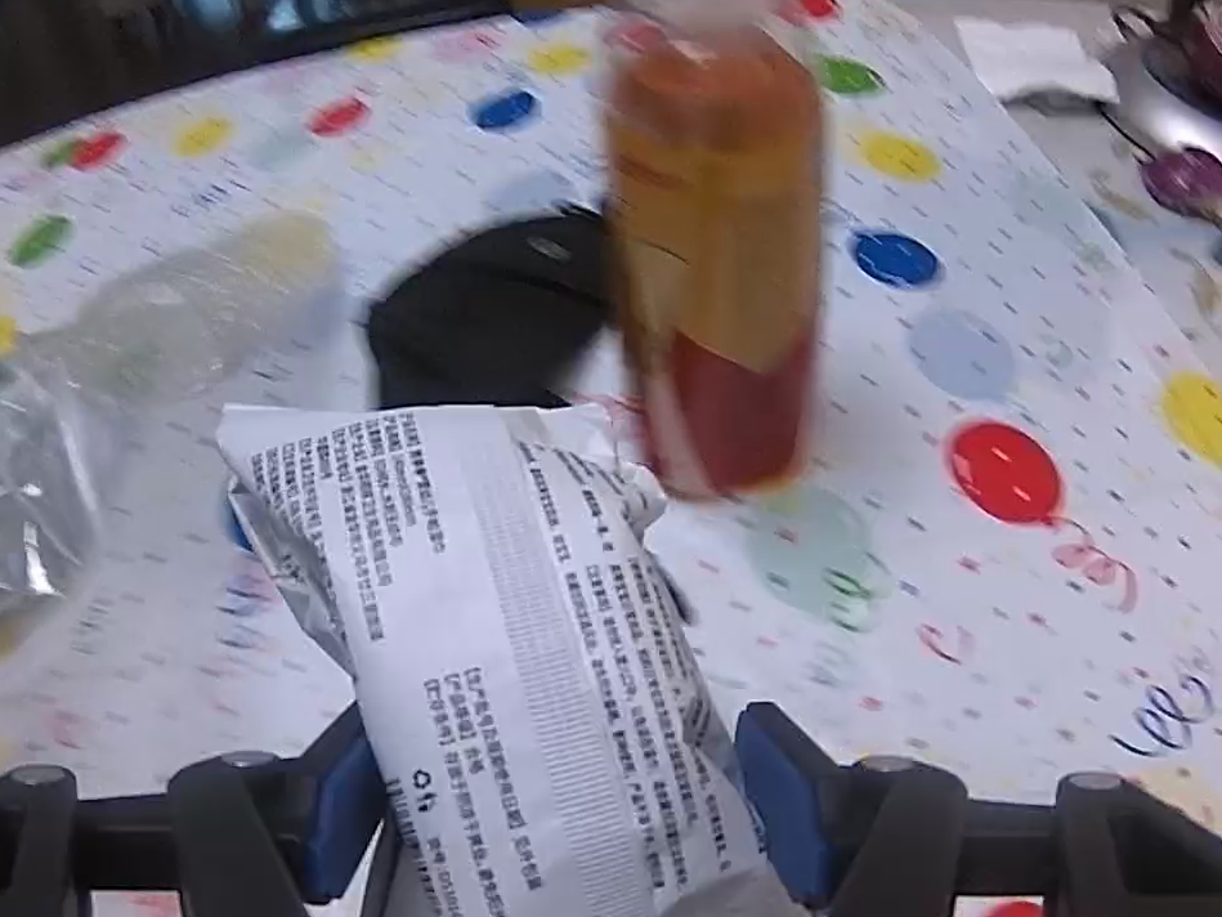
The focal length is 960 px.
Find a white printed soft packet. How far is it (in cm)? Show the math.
Position in the image: (466, 555)
Opposite edges: (370, 738), (681, 630)
Apparent size = √((681 - 370)² + (738 - 630)²) = 329 px
True size ≈ 4.8 cm
Distance from the camera = focal length × true size / apparent size = 960 × 4.8 / 329 = 14.0 cm
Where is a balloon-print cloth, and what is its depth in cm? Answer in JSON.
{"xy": [1039, 555], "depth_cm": 29.6}
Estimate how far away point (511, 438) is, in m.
0.152
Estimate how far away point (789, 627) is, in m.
0.292
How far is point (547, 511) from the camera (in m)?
0.146
